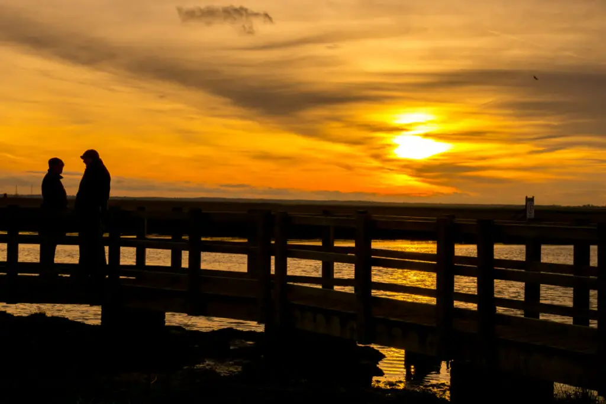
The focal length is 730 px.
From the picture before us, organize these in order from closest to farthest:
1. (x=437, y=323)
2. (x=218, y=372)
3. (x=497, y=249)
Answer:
1. (x=437, y=323)
2. (x=218, y=372)
3. (x=497, y=249)

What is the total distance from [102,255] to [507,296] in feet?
49.2

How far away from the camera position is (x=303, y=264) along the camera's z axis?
35.3 metres

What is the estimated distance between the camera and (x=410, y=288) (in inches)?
398

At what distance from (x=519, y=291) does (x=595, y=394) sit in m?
14.3

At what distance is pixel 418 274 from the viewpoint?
123 feet

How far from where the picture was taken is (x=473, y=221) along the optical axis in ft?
32.9

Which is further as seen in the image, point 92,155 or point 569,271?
point 92,155

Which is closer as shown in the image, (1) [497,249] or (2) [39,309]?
(2) [39,309]

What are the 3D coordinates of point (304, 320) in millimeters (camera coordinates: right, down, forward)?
(23, 1853, 11344)

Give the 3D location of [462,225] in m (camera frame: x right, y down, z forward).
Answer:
(2.07, 0.30, 9.45)

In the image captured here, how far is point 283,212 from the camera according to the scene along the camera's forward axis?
11.6 m

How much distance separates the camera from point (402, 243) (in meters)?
65.8

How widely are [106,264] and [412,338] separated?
626 cm

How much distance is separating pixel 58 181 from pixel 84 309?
287 inches

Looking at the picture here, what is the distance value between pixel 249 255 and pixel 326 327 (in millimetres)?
2605

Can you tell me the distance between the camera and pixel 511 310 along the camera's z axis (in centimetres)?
2034

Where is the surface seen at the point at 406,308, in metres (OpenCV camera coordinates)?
(1.50, 1.55, 10.57)

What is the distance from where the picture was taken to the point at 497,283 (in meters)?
29.0

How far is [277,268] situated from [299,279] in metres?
2.55

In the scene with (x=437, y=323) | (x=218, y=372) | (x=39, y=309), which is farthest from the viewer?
(x=39, y=309)

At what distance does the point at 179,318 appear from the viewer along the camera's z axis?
18.7 meters

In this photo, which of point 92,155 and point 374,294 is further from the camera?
point 374,294
